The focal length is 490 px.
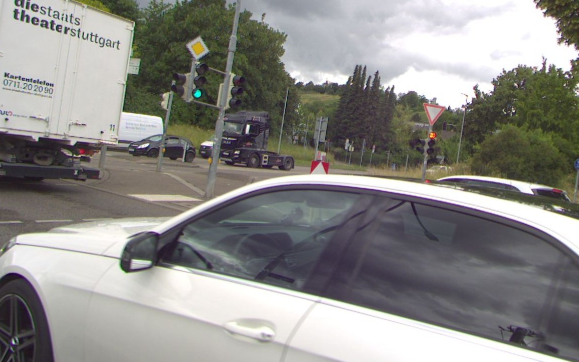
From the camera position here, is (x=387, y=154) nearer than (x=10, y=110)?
No

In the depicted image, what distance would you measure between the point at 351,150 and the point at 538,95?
40.1m

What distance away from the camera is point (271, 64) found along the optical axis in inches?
2455

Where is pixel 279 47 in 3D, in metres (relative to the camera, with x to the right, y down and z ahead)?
(-1.08, -15.75, 60.47)

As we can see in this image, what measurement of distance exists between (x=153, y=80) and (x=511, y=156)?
42709 mm

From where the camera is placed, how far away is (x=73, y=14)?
9511mm

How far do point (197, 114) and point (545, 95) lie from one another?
1474 inches

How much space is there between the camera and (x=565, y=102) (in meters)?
31.7

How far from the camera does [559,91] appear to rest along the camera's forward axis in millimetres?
31575

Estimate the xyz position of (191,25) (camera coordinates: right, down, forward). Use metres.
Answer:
(-10.94, -16.99, 56.84)

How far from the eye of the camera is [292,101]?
71033mm

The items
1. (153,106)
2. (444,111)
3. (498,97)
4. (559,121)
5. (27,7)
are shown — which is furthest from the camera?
(153,106)

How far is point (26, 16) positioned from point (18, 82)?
1.10 m

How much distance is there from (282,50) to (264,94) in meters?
5.70

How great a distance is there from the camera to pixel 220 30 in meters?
57.6

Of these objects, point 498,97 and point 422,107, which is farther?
point 498,97

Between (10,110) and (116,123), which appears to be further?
(116,123)

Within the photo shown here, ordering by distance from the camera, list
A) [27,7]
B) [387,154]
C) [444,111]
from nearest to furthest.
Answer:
[27,7] → [444,111] → [387,154]

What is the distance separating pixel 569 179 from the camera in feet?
89.9

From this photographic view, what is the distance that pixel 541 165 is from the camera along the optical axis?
24703 mm

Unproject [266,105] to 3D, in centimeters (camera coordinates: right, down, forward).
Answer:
(-290, -980, 6683)

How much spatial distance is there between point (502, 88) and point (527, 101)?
8634 mm

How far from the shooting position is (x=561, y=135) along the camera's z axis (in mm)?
30913
